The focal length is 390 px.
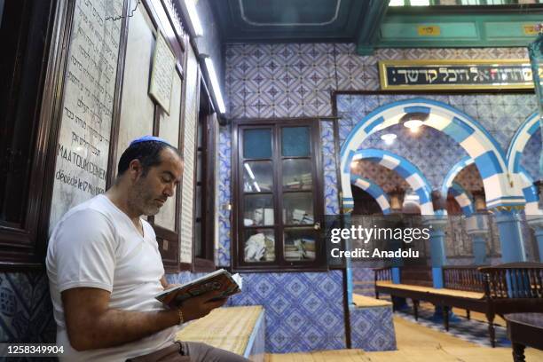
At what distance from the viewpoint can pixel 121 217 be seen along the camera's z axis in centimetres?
142

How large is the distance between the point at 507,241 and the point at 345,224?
9.42 ft

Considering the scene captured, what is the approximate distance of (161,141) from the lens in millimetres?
1606

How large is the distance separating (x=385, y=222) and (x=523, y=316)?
950 cm

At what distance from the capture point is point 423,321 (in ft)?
25.1

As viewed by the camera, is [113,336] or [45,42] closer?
[113,336]

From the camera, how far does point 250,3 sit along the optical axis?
532 cm

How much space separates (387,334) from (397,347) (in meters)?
0.36

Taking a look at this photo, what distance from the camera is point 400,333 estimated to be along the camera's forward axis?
6305mm

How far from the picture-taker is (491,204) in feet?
20.5

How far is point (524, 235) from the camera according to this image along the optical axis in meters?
10.8

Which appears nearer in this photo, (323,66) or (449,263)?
(323,66)

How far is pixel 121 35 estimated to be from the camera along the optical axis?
2.11m

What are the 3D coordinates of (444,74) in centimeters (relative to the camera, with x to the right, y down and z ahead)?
(262, -162, 587)

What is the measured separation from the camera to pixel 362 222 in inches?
533

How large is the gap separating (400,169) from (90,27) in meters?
9.61

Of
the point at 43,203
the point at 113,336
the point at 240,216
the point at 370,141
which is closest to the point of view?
the point at 113,336

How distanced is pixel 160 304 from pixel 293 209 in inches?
160

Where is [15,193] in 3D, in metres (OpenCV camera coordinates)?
(-0.86, 0.04, 1.30)

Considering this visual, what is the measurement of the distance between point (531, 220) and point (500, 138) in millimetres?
2911

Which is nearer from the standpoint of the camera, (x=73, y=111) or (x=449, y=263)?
(x=73, y=111)

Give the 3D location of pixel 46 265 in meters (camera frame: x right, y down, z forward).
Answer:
(-0.74, 0.28, 1.27)

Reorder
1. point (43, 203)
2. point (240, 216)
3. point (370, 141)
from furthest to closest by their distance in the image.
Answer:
point (370, 141) → point (240, 216) → point (43, 203)
